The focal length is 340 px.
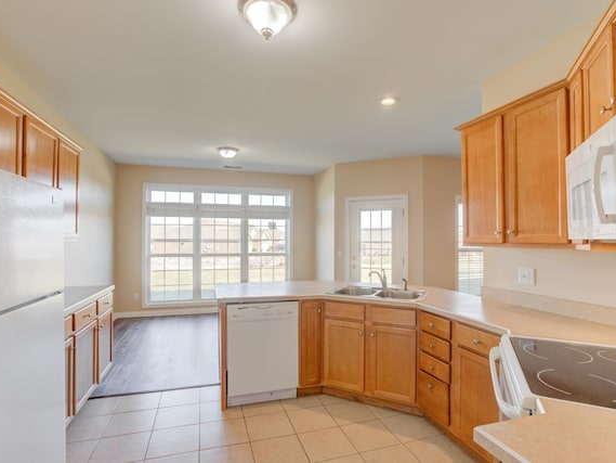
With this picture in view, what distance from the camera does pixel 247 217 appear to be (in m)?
6.40

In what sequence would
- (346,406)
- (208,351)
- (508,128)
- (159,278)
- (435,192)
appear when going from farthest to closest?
(159,278), (435,192), (208,351), (346,406), (508,128)

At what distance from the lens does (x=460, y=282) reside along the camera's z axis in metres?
5.11

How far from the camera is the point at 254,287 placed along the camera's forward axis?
321 cm

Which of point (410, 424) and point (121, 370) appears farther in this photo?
point (121, 370)

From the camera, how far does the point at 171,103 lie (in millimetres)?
3155

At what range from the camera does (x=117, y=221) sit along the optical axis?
18.9 ft

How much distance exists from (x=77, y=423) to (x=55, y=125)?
2.69 meters

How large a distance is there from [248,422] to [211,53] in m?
2.64

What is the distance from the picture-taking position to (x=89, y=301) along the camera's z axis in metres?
2.71

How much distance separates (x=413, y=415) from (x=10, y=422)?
7.94 feet

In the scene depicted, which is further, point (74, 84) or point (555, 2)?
point (74, 84)

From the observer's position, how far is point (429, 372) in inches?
94.6

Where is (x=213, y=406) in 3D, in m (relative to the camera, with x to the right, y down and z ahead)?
(-0.77, 1.43, 2.78)

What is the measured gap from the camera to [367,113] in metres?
3.40

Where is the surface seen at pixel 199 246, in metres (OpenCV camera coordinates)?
(-1.96, 0.28, 6.18)

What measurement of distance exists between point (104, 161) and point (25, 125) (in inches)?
120

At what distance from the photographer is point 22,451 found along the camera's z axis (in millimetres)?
1305

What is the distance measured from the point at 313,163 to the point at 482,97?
3112mm

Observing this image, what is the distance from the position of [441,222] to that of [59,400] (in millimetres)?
4731

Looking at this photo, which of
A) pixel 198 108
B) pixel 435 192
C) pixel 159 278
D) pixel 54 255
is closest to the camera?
pixel 54 255

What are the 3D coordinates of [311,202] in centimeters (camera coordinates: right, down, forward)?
(7, -58, 671)

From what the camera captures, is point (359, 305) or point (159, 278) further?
point (159, 278)
